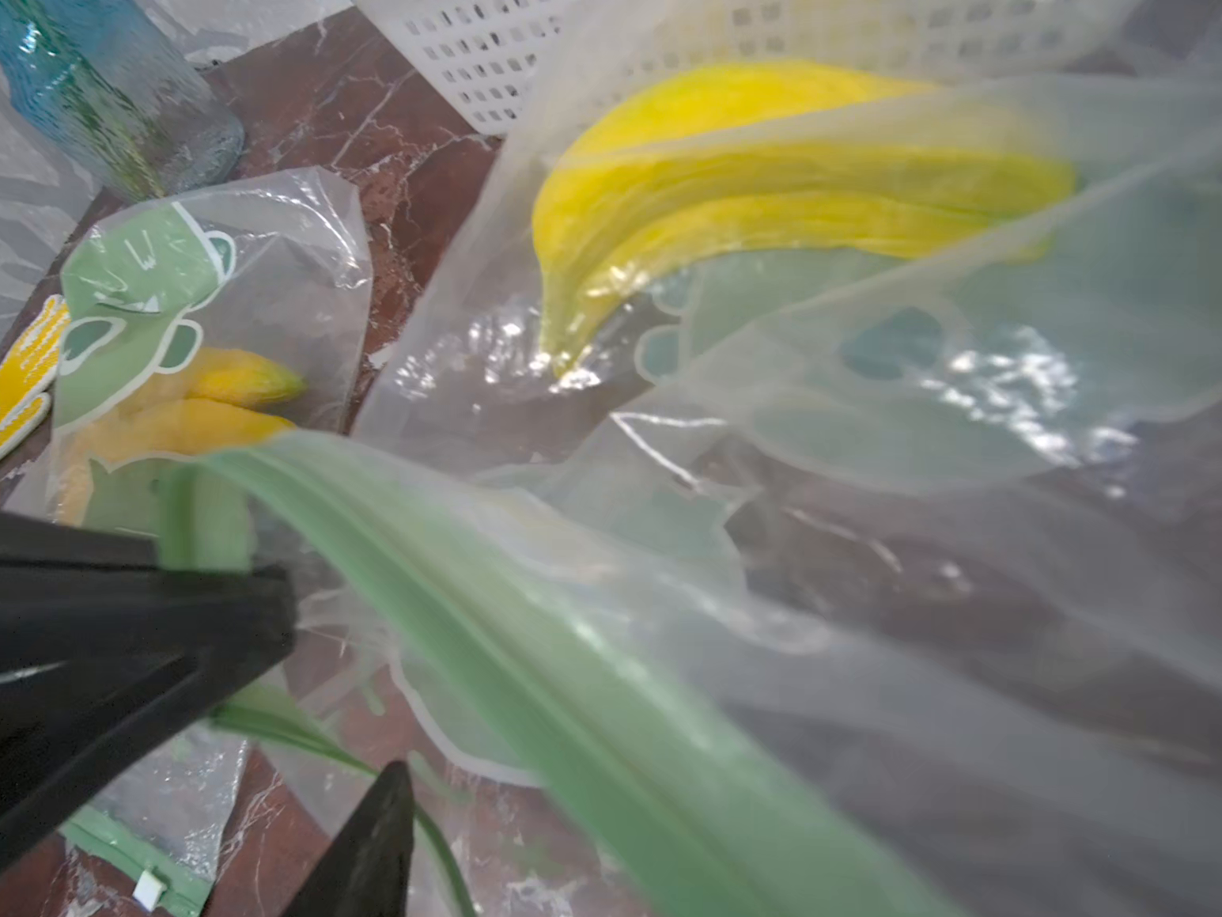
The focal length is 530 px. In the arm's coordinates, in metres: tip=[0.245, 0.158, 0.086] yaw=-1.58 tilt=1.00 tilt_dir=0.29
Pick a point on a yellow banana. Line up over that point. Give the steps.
Yellow banana: at (648, 202)
Spot straight below the gripper: (647, 779)
Offset right in the picture ≈ 0.028 m
Offset up in the picture ≈ 0.162 m
Picture right, in the arm's axes = (cos(yaw), sin(yaw)) = (cos(-1.58), sin(-1.58)) = (-0.009, -1.000)
Picture up, in the arm's axes = (-sin(yaw), cos(yaw)) = (1.000, -0.009)
Move = offset right * picture right + offset up * picture up = 0.028 * (-0.009, -1.000) + 0.162 * (1.000, -0.009) = (0.162, -0.029) m
Goal = tip + move = (0.245, 0.158) + (0.162, -0.029) = (0.407, 0.129) m
Distance to move = sqrt(0.162^2 + (-0.029)^2) = 0.165 m
Lined up before the move (within 0.02 m)? 0.165 >= 0.02, so no
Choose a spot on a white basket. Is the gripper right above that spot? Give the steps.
White basket: at (474, 47)
Spot straight below the gripper: (647, 779)
Offset right in the picture ≈ -0.042 m
Offset up in the picture ≈ 0.285 m
Picture right, in the arm's axes = (cos(yaw), sin(yaw)) = (cos(-1.58), sin(-1.58)) = (-0.009, -1.000)
Picture up, in the arm's axes = (-sin(yaw), cos(yaw)) = (1.000, -0.009)
Move = offset right * picture right + offset up * picture up = -0.042 * (-0.009, -1.000) + 0.285 * (1.000, -0.009) = (0.285, 0.039) m
Goal = tip + move = (0.245, 0.158) + (0.285, 0.039) = (0.530, 0.197) m
Distance to move = sqrt(0.285^2 + 0.039^2) = 0.288 m
Lined up (within 0.02 m)? 0.288 >= 0.02, so no
